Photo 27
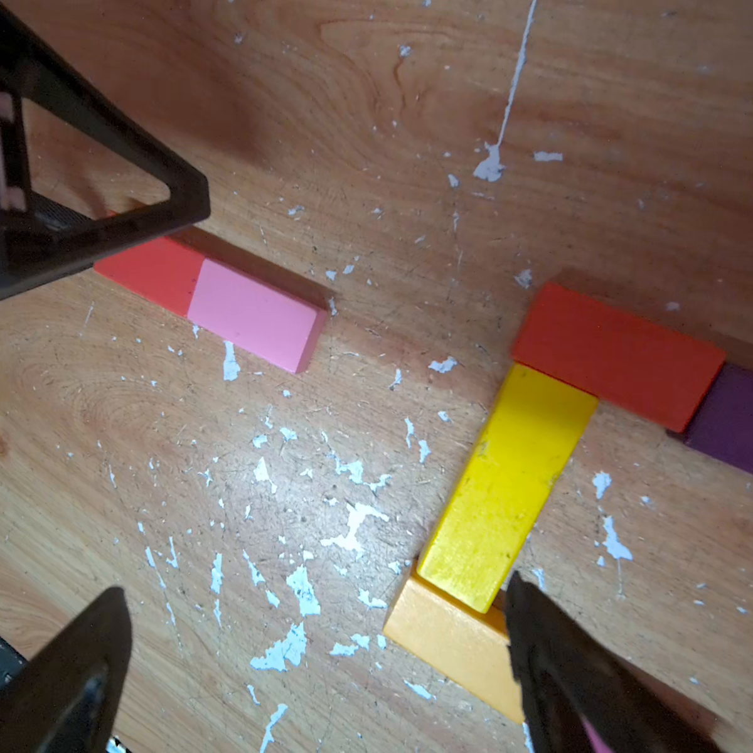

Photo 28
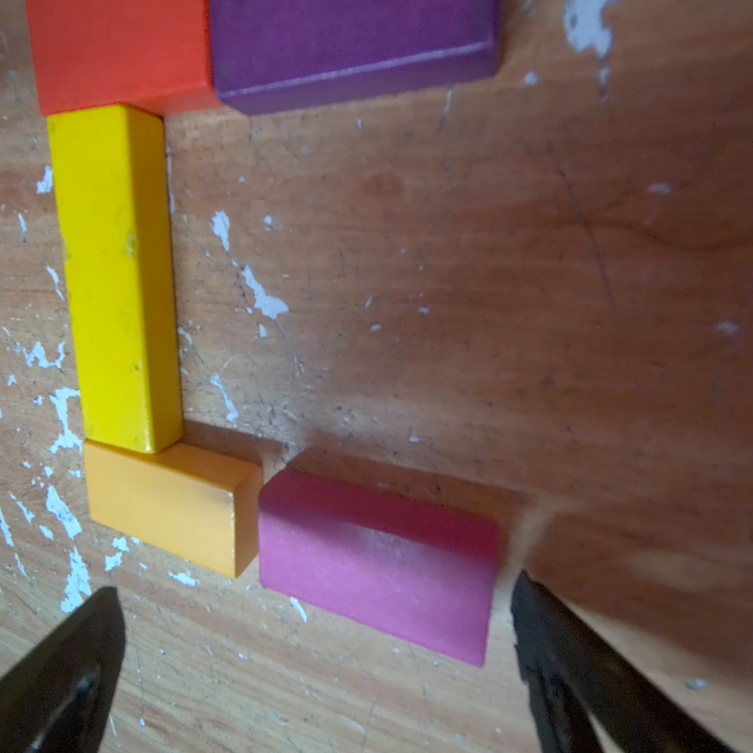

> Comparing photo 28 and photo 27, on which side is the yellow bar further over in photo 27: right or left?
right
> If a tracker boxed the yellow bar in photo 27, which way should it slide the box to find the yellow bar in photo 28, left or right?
left
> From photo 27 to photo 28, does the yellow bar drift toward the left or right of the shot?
left
